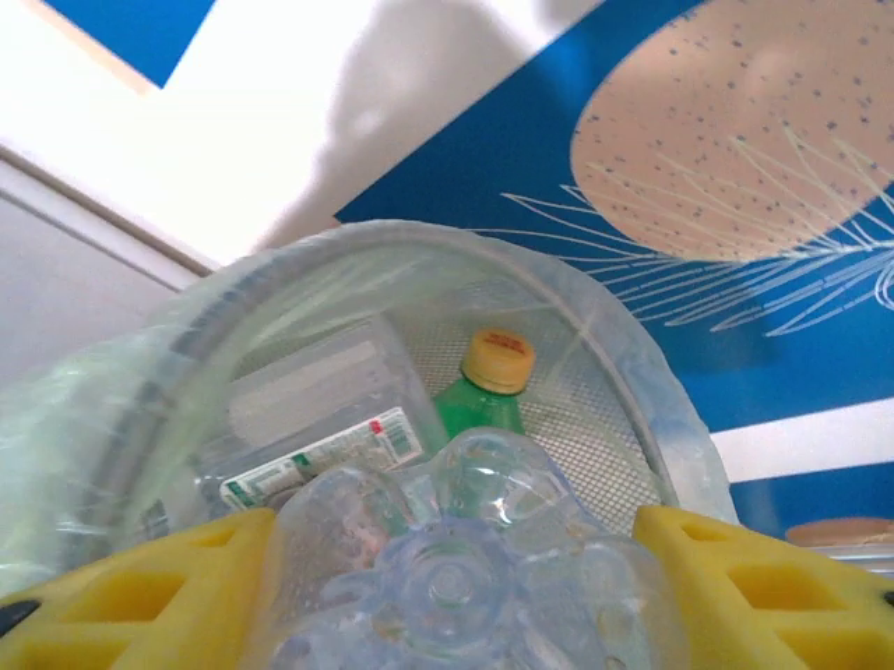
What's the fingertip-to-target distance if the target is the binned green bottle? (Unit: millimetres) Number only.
150
